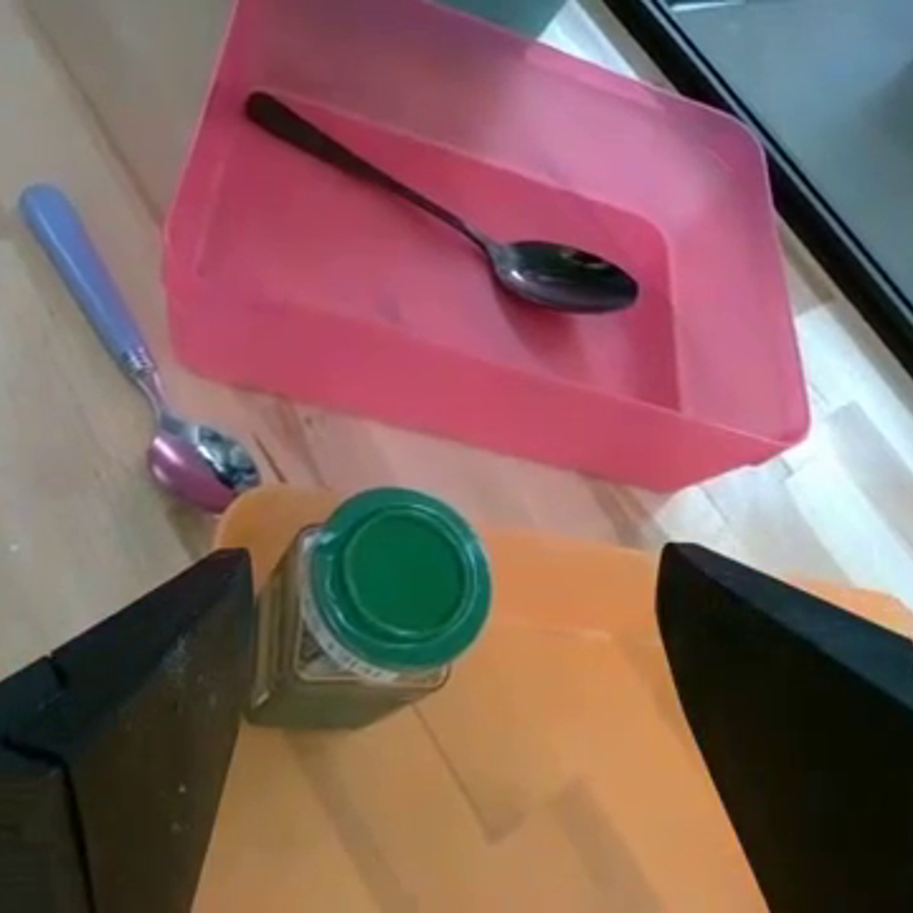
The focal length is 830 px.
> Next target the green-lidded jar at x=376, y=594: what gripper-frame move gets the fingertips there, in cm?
1.6 left, then 4.1 down, then 6.9 forward
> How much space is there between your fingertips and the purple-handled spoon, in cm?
19.6
